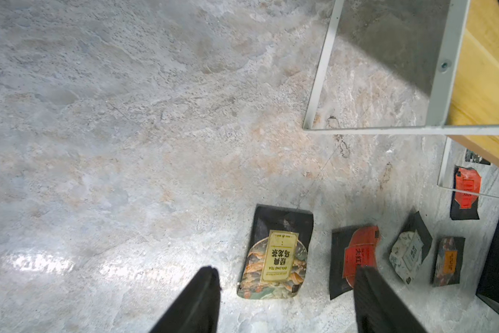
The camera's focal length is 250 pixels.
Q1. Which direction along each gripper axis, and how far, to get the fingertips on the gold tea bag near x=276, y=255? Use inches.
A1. Left: 0.5 inches, then down: 5.7 inches, then forward: 5.1 inches.

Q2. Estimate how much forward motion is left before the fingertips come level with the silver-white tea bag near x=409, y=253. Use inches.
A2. 7.8 inches.

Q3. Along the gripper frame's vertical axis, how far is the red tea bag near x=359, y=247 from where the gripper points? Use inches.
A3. Down: 7.2 inches.

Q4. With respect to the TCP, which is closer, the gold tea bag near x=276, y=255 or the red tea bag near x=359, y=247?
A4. The gold tea bag.

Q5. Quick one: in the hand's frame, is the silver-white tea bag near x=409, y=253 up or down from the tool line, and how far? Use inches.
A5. Down: 8.9 inches.

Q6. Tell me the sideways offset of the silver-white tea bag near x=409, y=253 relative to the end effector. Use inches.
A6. Right: 7.2 inches.

